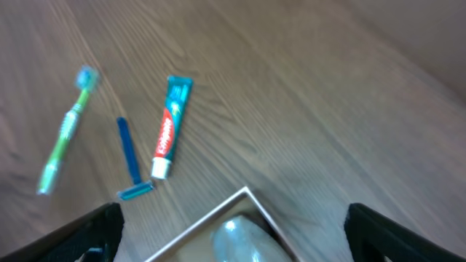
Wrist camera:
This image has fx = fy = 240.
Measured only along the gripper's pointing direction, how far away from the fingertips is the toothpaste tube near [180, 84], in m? 0.26
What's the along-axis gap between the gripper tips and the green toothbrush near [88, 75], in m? 0.29
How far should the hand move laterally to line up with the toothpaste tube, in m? left by 0.07
